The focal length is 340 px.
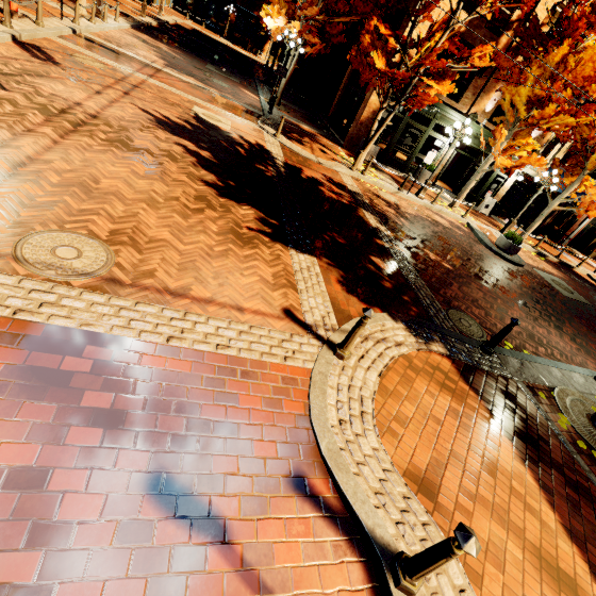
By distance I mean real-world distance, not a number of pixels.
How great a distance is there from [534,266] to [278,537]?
17.5 metres

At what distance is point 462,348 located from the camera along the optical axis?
6.41 m

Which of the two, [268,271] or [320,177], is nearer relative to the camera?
[268,271]

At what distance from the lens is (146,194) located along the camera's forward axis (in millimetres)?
6233

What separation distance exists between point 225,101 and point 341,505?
53.8ft

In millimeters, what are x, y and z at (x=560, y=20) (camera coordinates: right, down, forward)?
(11333, -11971, 14321)

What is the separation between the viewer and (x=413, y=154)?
61.5ft

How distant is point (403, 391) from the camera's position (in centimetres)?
490

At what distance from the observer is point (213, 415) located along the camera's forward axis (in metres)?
3.44

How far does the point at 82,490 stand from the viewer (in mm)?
2568

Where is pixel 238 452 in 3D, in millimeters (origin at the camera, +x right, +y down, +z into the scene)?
(-555, 1464, 3250)

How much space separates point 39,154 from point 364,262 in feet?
21.1

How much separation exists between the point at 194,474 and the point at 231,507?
0.42 meters

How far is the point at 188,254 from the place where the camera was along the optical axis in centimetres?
535

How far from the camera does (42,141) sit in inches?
243

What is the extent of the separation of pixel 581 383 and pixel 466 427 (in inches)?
184

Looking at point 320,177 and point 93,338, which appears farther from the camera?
point 320,177

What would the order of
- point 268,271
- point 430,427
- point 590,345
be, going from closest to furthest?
point 430,427
point 268,271
point 590,345

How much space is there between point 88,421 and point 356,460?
102 inches

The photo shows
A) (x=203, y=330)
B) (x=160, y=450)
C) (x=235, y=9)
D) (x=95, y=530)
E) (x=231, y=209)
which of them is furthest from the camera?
(x=235, y=9)

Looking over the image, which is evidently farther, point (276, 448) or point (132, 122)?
point (132, 122)

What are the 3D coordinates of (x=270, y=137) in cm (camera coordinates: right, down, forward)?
(-106, -637, 1351)

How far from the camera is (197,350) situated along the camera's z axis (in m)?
3.98
